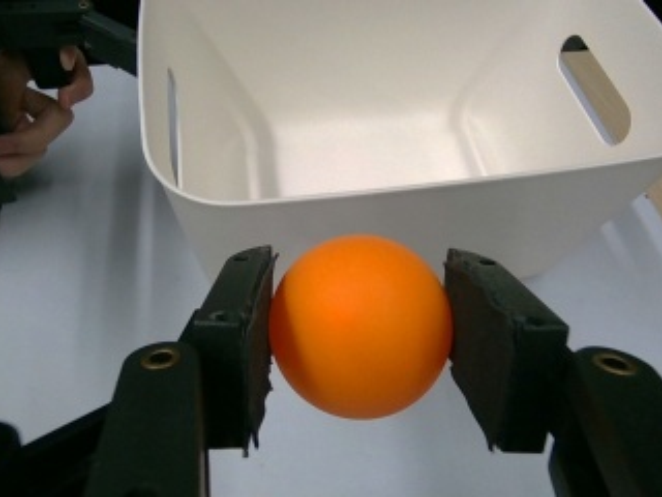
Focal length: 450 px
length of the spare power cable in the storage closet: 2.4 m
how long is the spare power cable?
The spare power cable is 2.4 m long.
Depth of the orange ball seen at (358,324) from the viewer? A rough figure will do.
About 7 centimetres
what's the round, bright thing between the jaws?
an orange ball
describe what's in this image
A black gripper holds an orange ball in front of an empty white plastic bin on a pale surface, with part of a hand at the upper left.
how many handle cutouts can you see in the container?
two
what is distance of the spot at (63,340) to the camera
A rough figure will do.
About 28 centimetres
